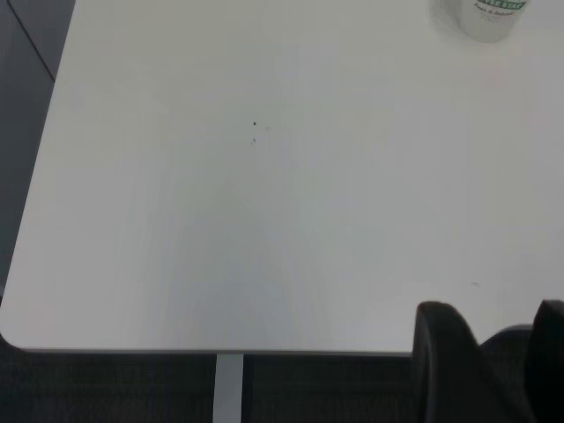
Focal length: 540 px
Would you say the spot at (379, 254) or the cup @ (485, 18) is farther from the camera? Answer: cup @ (485, 18)
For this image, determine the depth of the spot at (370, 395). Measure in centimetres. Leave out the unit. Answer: 123.2
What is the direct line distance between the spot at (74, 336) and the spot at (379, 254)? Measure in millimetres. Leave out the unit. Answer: 286
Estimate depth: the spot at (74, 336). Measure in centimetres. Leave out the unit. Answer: 48.2
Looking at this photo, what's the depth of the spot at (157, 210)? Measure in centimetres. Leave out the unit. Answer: 53.5
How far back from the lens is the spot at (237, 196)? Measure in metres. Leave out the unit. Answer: 0.541
